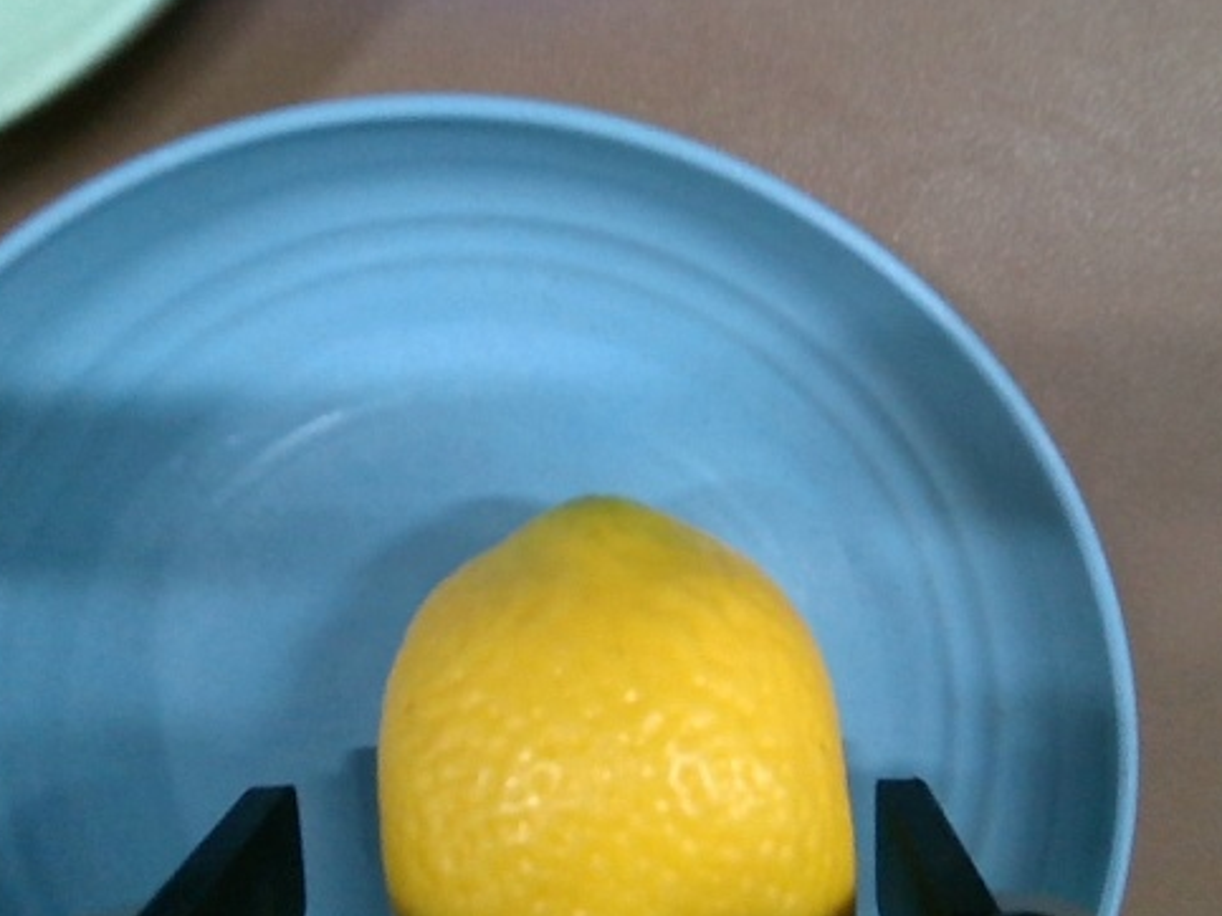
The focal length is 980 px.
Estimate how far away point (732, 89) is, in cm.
15.3
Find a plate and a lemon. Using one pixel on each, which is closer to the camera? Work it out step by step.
Plate: at (170, 461), depth ≈ 14.6 cm
Lemon: at (618, 816), depth ≈ 10.7 cm
Compare the depths: 10.7 < 14.6
Closer: lemon
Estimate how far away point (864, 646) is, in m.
0.153
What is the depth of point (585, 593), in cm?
11.9
